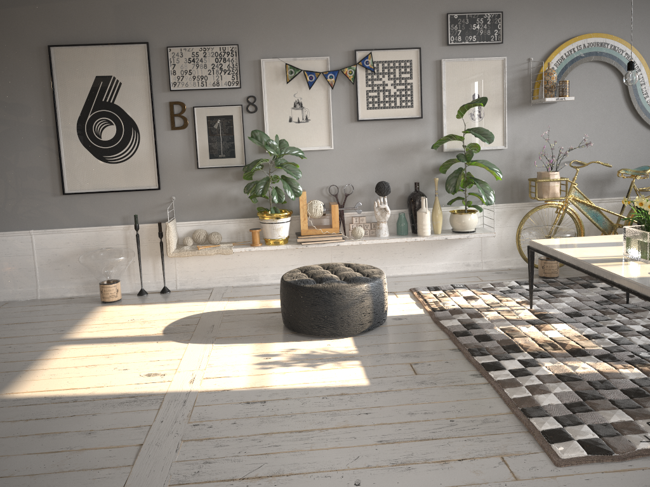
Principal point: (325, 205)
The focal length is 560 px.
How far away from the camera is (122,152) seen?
4.76 meters

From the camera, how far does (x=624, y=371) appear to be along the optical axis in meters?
2.83

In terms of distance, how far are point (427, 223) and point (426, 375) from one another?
1.99 m

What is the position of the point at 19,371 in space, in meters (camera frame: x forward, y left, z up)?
(3.25, 1.77, -0.96)

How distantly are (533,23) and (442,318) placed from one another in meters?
2.83

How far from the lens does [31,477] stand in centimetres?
218

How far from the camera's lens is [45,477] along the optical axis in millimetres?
2183

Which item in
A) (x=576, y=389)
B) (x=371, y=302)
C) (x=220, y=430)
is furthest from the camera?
(x=371, y=302)

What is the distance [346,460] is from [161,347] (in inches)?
68.6

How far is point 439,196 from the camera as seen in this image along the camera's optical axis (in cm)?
504

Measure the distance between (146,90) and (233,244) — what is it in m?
1.48

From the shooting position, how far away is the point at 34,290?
15.9 ft

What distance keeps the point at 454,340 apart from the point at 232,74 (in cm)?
283

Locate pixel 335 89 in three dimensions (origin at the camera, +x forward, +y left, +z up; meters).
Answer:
(4.86, -0.09, 1.00)

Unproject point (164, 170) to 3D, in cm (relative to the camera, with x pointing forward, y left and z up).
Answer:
(482, 138, 29)

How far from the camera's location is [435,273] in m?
5.07

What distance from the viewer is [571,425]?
233 centimetres

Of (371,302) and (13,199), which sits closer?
(371,302)

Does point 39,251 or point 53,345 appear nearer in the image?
point 53,345

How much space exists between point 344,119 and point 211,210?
55.5 inches

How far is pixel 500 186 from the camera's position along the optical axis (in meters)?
5.07

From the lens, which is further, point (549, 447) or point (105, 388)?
point (105, 388)

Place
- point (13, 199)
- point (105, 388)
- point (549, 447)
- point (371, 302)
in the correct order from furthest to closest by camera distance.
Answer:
1. point (13, 199)
2. point (371, 302)
3. point (105, 388)
4. point (549, 447)
